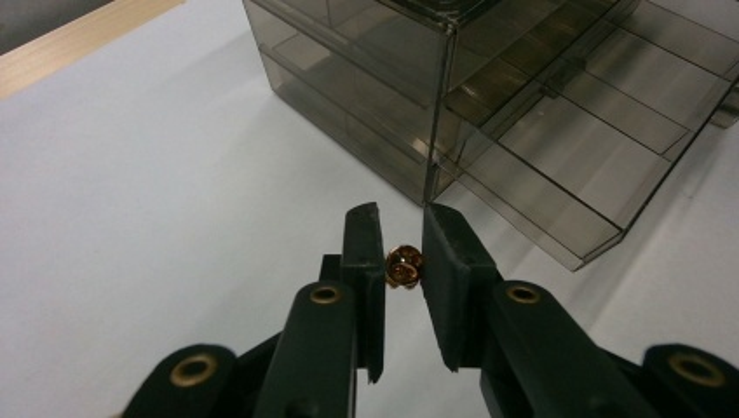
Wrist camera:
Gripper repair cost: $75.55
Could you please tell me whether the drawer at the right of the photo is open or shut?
The drawer is open.
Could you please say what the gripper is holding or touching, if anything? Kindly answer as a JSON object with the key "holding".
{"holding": "a small, shiny amber-brown bead-like object"}
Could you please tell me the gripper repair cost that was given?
$75.55
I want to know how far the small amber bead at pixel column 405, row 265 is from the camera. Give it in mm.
93 millimetres
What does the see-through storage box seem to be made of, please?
It seems to be made of tinted clear plastic.
